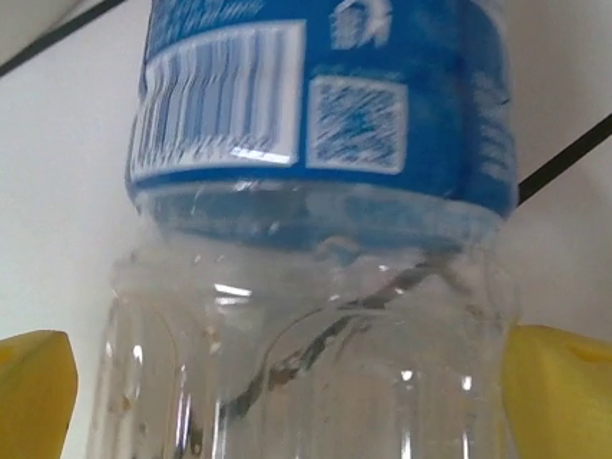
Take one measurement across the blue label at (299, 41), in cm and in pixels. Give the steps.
Actual size ~ 5.5 cm
Edge pixels: (149, 33), (504, 54)
Apparent size = sqrt((504 - 149)**2 + (54 - 33)**2) = 356 px
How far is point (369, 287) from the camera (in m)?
0.083
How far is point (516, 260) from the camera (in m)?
0.125
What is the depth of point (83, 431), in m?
0.118
